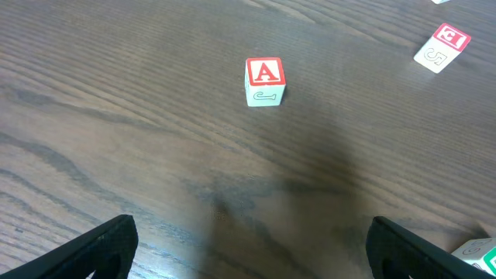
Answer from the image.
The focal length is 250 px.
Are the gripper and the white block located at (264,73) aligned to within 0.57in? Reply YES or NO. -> NO
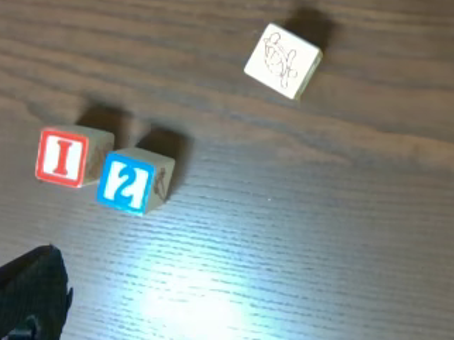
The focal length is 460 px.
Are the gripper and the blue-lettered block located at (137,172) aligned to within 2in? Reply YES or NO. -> NO
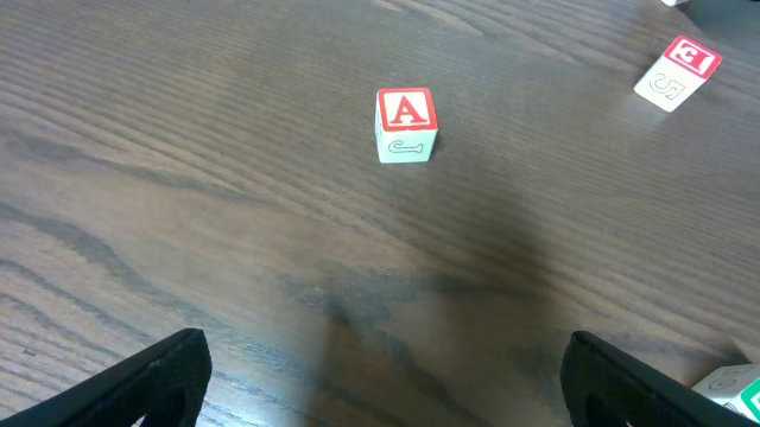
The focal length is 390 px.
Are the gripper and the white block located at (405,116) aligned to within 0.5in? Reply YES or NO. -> NO
